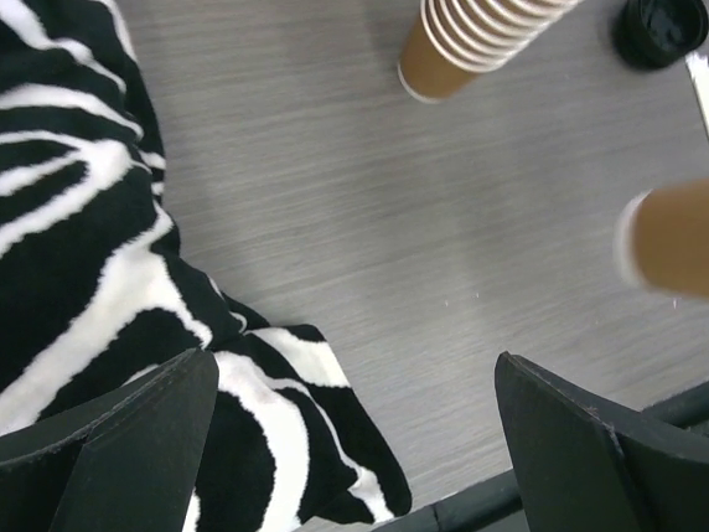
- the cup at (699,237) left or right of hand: Right
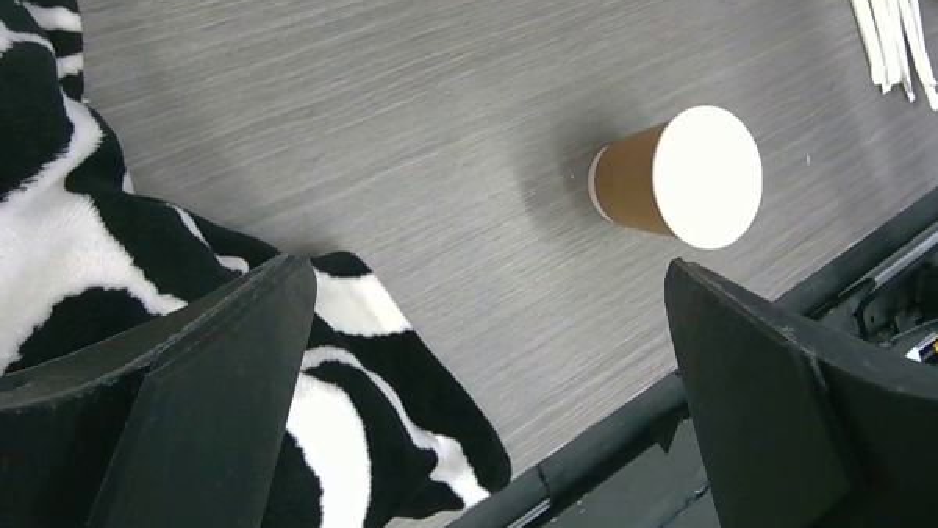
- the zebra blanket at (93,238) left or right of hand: Left
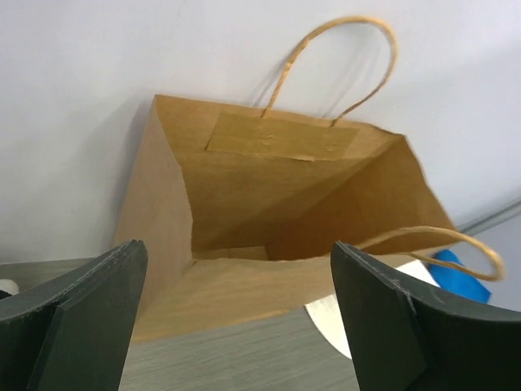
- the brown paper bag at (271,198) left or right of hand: Right
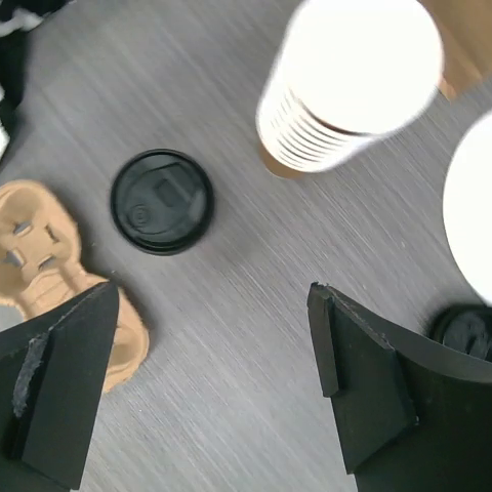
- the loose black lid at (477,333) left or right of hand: Right
